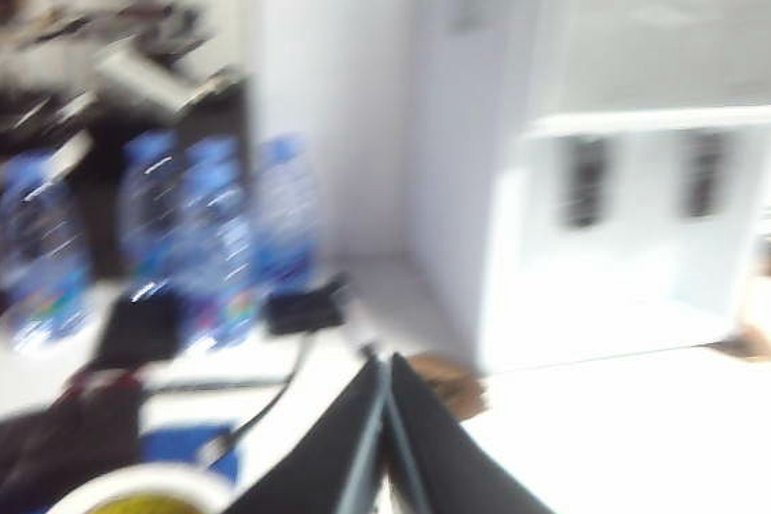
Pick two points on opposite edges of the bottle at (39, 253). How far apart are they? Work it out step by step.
True size ≈ 17.2 cm
Opposite edges: (15, 157), (60, 336)
Apparent size = √((60 - 15)² + (336 - 157)²) = 185 px
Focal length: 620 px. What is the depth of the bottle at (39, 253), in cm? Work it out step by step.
Depth = focal length × true size / apparent size = 620 × 17.2 / 185 = 57.6 cm
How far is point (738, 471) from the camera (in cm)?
44.4
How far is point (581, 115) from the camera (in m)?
0.443
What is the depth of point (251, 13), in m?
0.636
